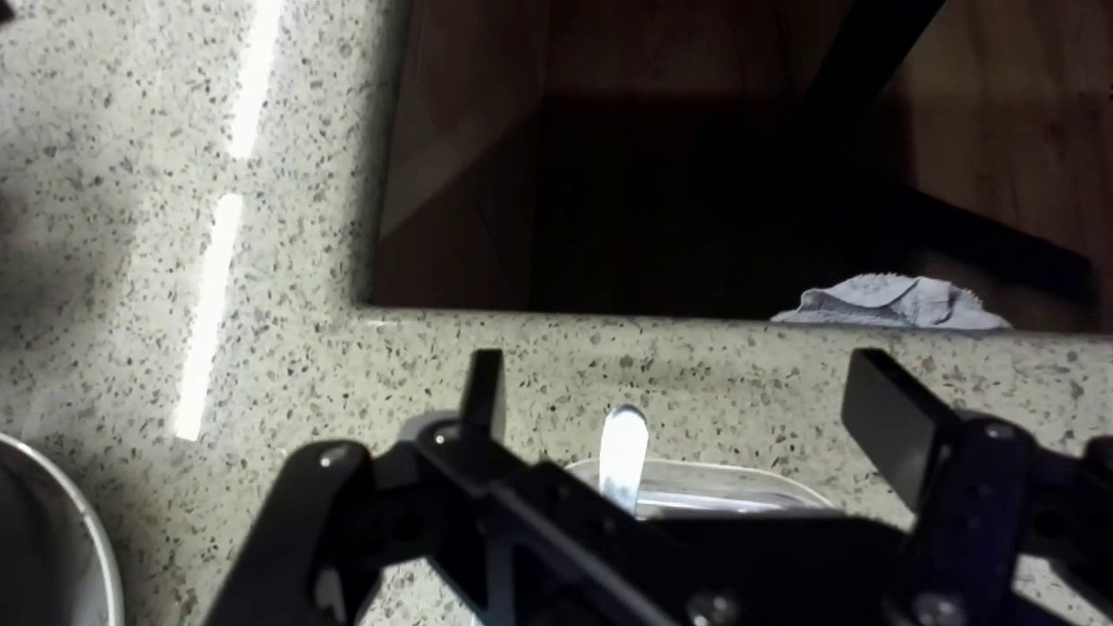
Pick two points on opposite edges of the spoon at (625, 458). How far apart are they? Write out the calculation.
Real span ≈ 1.4 cm
Edges: (599, 453), (644, 462)
Span in the image = √((644 - 599)² + (462 - 453)²) = 46 px
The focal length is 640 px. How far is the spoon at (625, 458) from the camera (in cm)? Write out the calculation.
Distance = focal length · real span / span in the image = 640 · 1.4 / 46 = 19.5 cm
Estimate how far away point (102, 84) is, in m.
0.325
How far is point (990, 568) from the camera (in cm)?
7.5
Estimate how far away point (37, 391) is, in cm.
29.7
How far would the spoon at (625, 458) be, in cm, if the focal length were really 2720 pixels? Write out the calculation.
Distance = focal length · real span / span in the image = 2720 · 1.4 / 46 = 82.8 cm
